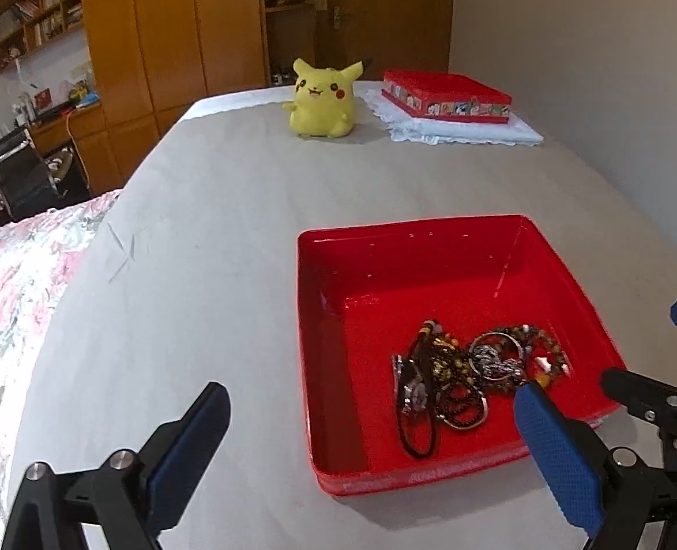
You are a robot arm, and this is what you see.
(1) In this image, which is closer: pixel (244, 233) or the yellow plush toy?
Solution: pixel (244, 233)
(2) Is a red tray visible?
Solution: yes
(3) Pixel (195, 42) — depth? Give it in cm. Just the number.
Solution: 157.8
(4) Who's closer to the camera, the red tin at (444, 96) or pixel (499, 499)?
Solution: pixel (499, 499)
